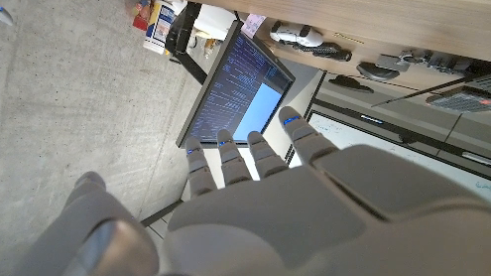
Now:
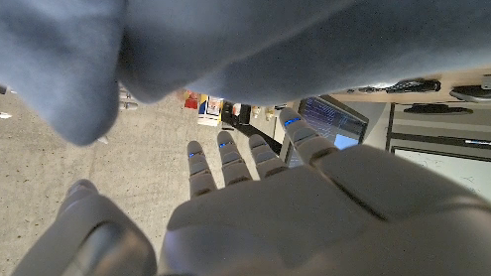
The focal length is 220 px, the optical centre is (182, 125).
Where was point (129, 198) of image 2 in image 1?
[58, 108]
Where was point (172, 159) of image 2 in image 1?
[111, 79]
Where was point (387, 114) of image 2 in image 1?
[316, 81]
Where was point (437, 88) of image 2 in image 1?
[348, 59]
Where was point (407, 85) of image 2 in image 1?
[328, 50]
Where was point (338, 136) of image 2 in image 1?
[263, 85]
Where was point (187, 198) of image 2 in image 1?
[125, 121]
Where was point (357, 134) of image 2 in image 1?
[281, 89]
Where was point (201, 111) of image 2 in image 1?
[148, 34]
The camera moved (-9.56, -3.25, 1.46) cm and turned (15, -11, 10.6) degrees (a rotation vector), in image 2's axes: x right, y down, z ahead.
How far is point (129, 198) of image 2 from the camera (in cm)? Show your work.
In image 1: (58, 108)
Lens distortion: small, but non-square pixels can throw off triangulation
Depth by eye ≈ 107.6 cm
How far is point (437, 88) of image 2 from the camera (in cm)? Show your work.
In image 1: (348, 59)
Lens distortion: small, but non-square pixels can throw off triangulation
Depth by eye ≈ 66.7 cm
